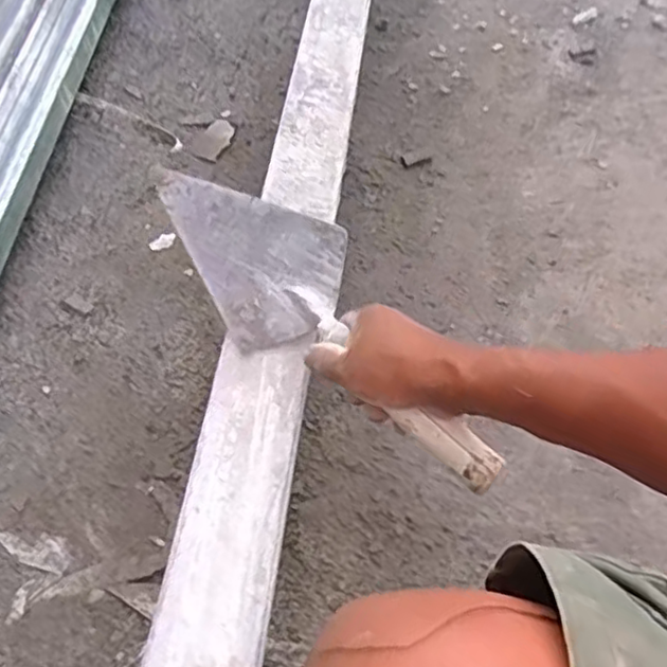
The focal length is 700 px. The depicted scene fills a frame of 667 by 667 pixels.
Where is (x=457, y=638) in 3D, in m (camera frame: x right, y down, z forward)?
(0.046, 0.113, 0.260)

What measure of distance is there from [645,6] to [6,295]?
3.688 feet

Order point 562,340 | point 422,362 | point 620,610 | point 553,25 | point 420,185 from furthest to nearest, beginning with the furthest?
point 553,25, point 420,185, point 562,340, point 422,362, point 620,610

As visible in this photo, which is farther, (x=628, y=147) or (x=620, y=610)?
(x=628, y=147)

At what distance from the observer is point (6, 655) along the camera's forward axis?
641 millimetres

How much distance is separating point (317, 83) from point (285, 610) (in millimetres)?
586

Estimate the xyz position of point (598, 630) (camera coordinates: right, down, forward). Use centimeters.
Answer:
(10.1, 11.3, 26.6)

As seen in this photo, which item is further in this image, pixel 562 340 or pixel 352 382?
pixel 562 340

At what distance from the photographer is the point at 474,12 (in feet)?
3.982

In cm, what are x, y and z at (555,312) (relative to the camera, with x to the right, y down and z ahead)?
(27.8, -2.6, 88.1)

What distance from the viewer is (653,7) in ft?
3.968

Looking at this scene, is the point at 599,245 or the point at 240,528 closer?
the point at 240,528

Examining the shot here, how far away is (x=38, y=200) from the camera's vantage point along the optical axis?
3.148 feet

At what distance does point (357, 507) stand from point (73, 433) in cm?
31.8

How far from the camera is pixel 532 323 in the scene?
0.870 metres

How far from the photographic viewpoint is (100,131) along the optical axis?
1050 millimetres

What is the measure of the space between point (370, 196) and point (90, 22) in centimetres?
49.1

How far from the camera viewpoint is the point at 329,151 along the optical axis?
75.9cm

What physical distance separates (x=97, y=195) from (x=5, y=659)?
59.6 centimetres

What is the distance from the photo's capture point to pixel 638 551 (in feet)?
2.338

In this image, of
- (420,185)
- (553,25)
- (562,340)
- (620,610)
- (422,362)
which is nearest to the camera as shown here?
(620,610)

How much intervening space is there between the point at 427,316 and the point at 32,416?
1.571 ft

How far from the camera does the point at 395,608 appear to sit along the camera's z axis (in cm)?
29.2
